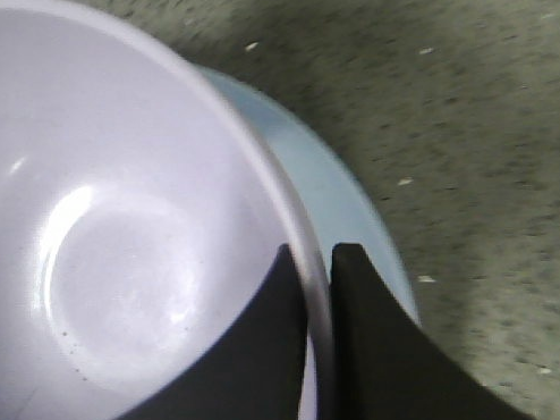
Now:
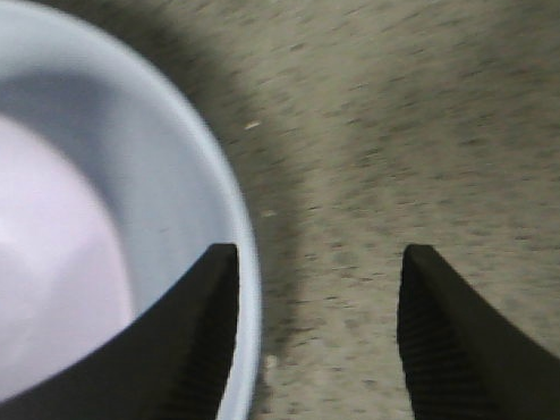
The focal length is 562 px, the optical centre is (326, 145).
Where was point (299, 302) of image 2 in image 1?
hidden
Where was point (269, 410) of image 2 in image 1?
out of view
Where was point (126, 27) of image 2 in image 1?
[282, 81]
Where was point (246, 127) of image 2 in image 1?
[398, 187]
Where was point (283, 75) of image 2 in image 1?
[440, 132]
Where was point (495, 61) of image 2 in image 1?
out of view
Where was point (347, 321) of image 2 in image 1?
hidden
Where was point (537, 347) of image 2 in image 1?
on the gripper
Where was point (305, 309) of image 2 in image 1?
hidden
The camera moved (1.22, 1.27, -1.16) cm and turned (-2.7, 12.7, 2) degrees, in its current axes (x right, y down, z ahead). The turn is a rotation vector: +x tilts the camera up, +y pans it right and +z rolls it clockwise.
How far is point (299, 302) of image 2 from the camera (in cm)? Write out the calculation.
Same point in image 1: hidden, so can't triangulate
Estimated depth ≈ 21.4 cm
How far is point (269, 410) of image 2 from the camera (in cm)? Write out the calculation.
Same point in image 1: out of view, so can't triangulate
Estimated depth ≈ 20.7 cm
